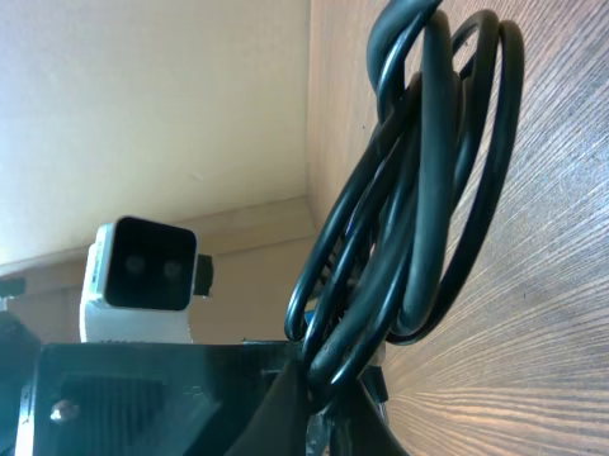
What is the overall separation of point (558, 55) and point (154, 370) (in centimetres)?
19.4

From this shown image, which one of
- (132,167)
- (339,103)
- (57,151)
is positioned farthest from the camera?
(132,167)

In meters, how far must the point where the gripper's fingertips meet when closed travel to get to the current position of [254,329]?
0.846

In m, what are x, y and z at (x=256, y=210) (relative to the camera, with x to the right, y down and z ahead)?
(-0.114, -0.041, 1.004)

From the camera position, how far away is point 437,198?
69 millimetres

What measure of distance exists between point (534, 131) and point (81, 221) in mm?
913

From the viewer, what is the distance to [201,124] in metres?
0.725

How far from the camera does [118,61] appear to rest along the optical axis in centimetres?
58.1

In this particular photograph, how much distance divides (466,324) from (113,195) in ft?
2.460

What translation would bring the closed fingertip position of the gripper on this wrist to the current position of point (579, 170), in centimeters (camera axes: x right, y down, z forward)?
(11.4, -5.9, 7.5)

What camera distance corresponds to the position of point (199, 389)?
0.366 feet

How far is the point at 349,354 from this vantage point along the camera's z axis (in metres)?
0.082

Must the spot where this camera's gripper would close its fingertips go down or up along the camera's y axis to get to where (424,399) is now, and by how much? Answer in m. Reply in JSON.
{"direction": "down", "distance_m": 0.160}

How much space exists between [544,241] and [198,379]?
0.583 feet

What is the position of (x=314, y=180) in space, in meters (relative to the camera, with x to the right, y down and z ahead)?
(0.021, -0.098, 0.853)

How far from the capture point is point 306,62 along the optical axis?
0.651 metres

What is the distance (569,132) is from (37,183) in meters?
0.843

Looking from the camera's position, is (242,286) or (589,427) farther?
(242,286)

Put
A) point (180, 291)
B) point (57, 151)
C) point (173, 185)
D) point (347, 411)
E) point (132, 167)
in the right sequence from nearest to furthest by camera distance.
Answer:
point (347, 411) < point (180, 291) < point (57, 151) < point (132, 167) < point (173, 185)

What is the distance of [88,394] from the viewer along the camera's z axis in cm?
12.3

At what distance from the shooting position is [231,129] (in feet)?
2.463

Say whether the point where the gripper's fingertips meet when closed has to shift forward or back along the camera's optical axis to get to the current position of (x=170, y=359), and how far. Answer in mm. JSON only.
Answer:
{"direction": "forward", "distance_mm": 21}

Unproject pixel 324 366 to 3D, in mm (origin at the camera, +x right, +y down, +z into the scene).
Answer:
(4, 28, 83)

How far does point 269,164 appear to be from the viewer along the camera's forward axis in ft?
2.842

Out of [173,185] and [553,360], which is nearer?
[553,360]

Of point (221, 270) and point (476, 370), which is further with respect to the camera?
point (221, 270)

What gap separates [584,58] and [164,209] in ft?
2.884
